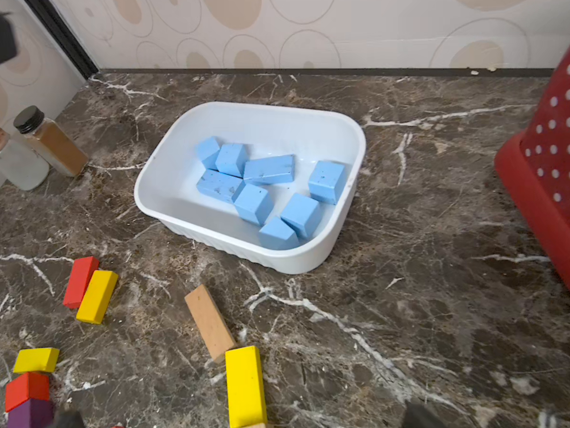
Question: how far between the surface at <78, 336> and the surface at <216, 89>
In cm, please.
Answer: 40.2 cm

Question: What's the z-distance of the surface at <186, 58> from the camera? In cm, please.
Answer: 62.1 cm

Question: Range to the surface at <291, 105>? In cm, please.
Answer: 47.6 cm

Question: Depth-wise, which is further back, the surface at <78, 336> or the surface at <210, 26>?
Answer: The surface at <210, 26>

Question: Of the two, the surface at <530, 31> and the surface at <216, 89>, which one is farther back?
Answer: The surface at <216, 89>

Question: What is the true 3D distance from the surface at <291, 105> to the surface at <186, 58>? In cm, please.
Answer: 28.1 cm

Question: What is the Euclidean distance between the surface at <210, 26> and the surface at <530, 31>? In cm, please.
Answer: 43.6 cm

Question: The surface at <345, 359> is how far from the camera? In cm, please.
Answer: 28.2 cm

